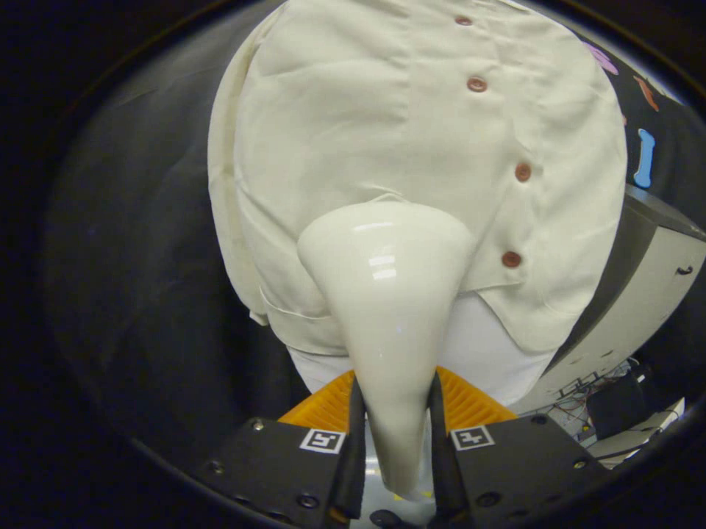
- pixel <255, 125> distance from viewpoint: 15.1 cm
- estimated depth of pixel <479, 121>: 12.0 cm
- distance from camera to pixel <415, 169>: 14.8 cm
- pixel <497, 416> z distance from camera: 6.7 cm
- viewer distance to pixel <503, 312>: 18.3 cm
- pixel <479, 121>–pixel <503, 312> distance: 18.6 cm
